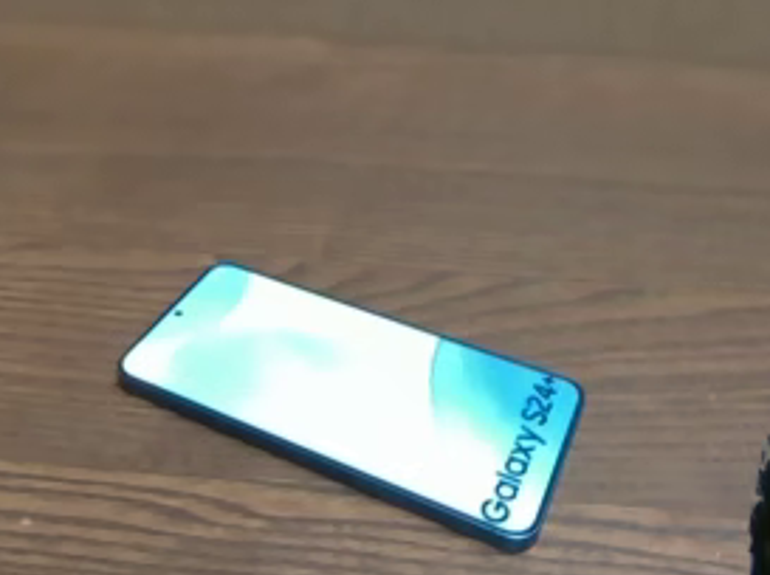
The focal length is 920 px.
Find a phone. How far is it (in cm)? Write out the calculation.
Position in the image: (430, 421)
Edge pixels: (164, 315), (557, 472)
Span in pixels = √((557 - 164)² + (472 - 315)²) = 423 px
True span ≈ 15.5 cm
Depth = focal length · true span / span in pixels = 920 · 15.5 / 423 = 33.7 cm
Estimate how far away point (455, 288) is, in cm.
39.1
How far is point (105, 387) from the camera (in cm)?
33.6
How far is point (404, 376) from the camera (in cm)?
33.1
